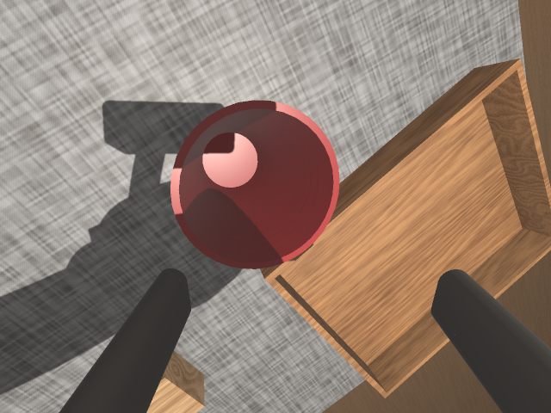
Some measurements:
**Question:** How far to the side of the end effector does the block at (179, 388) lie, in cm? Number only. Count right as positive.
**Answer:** -9.5

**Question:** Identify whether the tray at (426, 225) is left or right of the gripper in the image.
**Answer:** right

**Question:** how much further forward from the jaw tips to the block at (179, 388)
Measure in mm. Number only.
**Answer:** 76

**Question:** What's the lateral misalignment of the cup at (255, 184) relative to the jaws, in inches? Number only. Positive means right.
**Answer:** -1.2

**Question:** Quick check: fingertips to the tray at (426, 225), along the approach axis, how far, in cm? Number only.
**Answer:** 19.1

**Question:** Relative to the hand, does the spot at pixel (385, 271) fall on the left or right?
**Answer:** right

